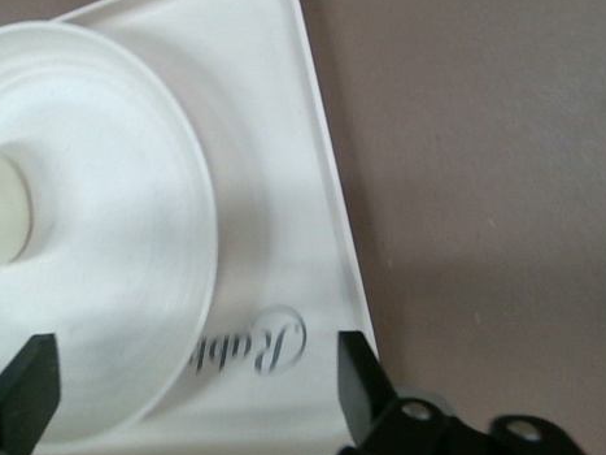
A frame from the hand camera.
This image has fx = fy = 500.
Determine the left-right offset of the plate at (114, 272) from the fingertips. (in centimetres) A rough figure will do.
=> 5cm left
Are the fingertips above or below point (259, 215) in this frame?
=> Below
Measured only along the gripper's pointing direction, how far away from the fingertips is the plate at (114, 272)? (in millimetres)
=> Roughly 88mm
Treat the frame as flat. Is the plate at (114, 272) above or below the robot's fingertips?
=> Above
